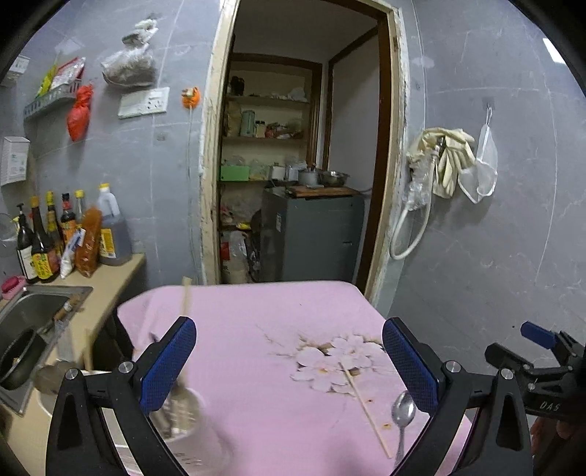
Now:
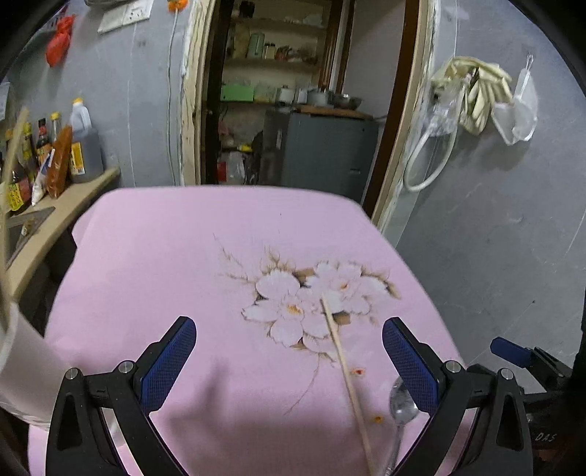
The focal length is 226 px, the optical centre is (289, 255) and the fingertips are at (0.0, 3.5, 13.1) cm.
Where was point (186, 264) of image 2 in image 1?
[242, 348]
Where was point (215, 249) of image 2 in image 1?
[260, 335]
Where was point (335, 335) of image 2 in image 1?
[352, 382]
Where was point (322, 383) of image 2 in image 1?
[349, 410]
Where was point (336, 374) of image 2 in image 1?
[356, 403]
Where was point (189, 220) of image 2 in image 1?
[235, 315]
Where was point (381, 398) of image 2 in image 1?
[386, 413]
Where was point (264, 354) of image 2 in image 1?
[311, 398]
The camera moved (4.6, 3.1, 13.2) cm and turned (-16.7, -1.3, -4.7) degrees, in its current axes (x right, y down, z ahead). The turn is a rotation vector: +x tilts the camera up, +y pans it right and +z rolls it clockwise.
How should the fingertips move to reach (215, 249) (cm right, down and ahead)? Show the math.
Same point in image 1: (260, 335)
Lens distortion: small
With the camera's turn undone = (260, 335) rotated by (16.7, 1.3, 4.7) degrees = (263, 264)
Disparity in x = 263 - 215 = 48 px
Pixels from centre = 263 - 289 = -26 px
Depth = (focal length * move right - pixels from centre * move ahead) / disparity = (226 * 4.6 - (-26) * 13.2) / 48 = (1039.6 - (-343.2)) / 48 = 1382.8 / 48 = 28.8 cm
Right of the camera ~ -9.7 cm
Down from the camera ~ -0.8 cm
Offset = (right, down, depth) - fingertips = (-9.7, -0.8, 28.8) - (0.0, 3.5, 13.1) = (-9.7, -4.3, 15.7) cm
Would the fingertips close on that exact spot? no
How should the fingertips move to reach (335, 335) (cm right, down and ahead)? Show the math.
Same point in image 1: (352, 382)
Lens distortion: too large to triangulate
Depth by eye ~ 20.8 cm
Right of the camera ~ 4.5 cm
Down from the camera ~ 7.9 cm
Offset = (right, down, depth) - fingertips = (4.5, 7.9, 20.8) - (0.0, 3.5, 13.1) = (4.5, 4.4, 7.7) cm
Would the fingertips close on that exact spot? no
